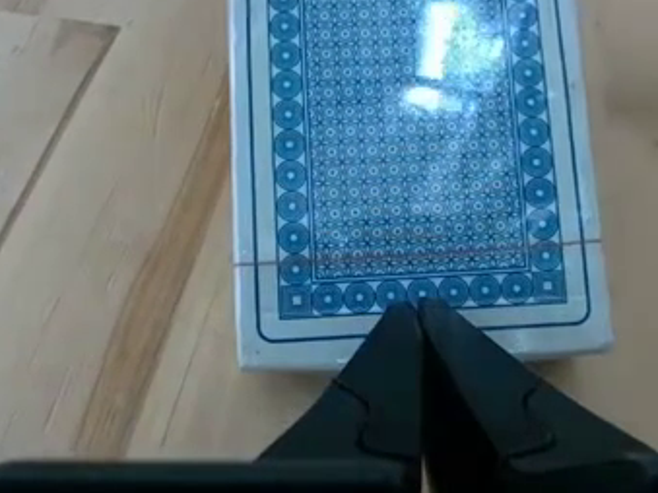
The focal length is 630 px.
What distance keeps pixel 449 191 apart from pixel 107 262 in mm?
65

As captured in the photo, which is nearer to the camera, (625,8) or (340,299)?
(340,299)

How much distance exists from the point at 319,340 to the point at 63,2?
11.1 cm

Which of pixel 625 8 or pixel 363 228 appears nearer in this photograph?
pixel 363 228

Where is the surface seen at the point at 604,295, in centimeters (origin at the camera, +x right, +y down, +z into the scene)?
(4.4, 0.8, 9.7)

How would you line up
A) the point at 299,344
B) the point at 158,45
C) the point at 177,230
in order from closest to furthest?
the point at 299,344
the point at 177,230
the point at 158,45

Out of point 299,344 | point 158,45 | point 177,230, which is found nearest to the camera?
point 299,344

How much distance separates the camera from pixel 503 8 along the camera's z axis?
10.9cm

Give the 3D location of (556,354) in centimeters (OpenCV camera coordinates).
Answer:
(3.5, 1.7, 9.6)

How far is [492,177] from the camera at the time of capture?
0.340ft

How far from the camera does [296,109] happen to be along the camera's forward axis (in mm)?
106

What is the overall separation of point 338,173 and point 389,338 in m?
0.030

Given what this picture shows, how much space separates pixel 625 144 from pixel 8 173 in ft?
0.418

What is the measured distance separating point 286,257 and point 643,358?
6.1 centimetres

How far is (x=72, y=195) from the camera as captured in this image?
0.420 feet

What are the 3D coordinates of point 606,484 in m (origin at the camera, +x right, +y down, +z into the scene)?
(0.018, 0.016, 0.041)

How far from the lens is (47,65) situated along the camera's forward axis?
14.4 cm

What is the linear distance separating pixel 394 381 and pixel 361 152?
1.72 inches

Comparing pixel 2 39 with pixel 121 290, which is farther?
pixel 2 39

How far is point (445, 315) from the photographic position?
0.099 meters

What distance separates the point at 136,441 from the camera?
0.106 m

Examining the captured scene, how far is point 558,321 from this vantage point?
0.317 feet

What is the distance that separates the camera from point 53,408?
110 mm
